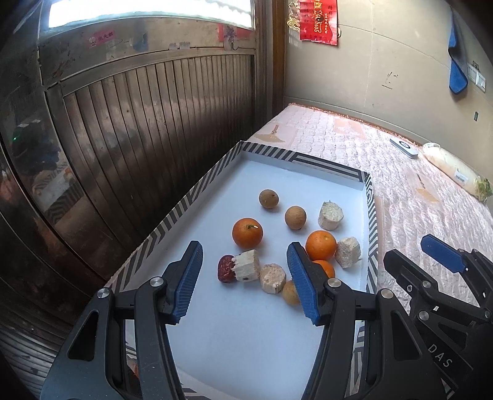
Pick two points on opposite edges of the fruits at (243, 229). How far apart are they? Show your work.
Real span ≈ 3.3 cm
Edges: (236, 222), (258, 244)
Span in the image = √((258 − 236)² + (244 − 222)²) = 31 px
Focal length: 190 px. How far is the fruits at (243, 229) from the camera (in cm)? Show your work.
Distance = focal length × real span / span in the image = 190 × 3.3 / 31 = 20.2 cm
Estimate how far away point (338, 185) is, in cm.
28.1
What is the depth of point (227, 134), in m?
0.55
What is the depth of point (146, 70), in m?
0.23
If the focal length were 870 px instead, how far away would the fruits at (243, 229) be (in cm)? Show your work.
Distance = focal length × real span / span in the image = 870 × 3.3 / 31 = 92.6 cm
